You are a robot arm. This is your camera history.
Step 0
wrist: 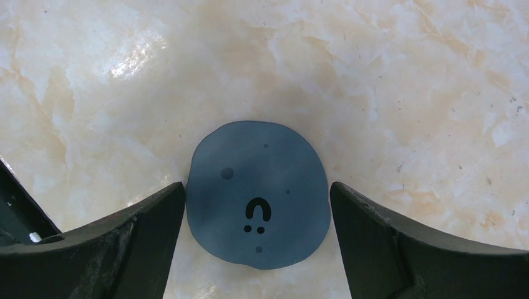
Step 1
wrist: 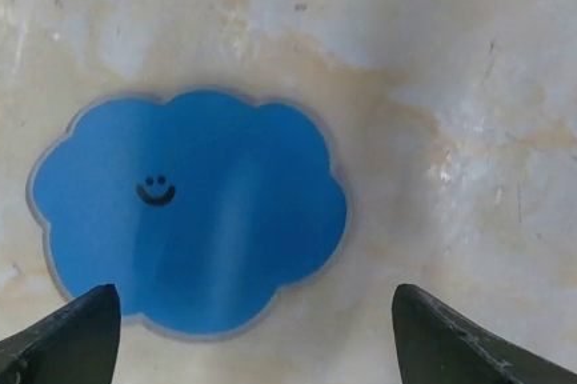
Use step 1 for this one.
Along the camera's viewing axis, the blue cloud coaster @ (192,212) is 160 mm out.
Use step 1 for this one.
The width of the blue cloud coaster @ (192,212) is 86 mm.
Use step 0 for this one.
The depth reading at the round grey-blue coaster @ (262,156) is 147 mm.
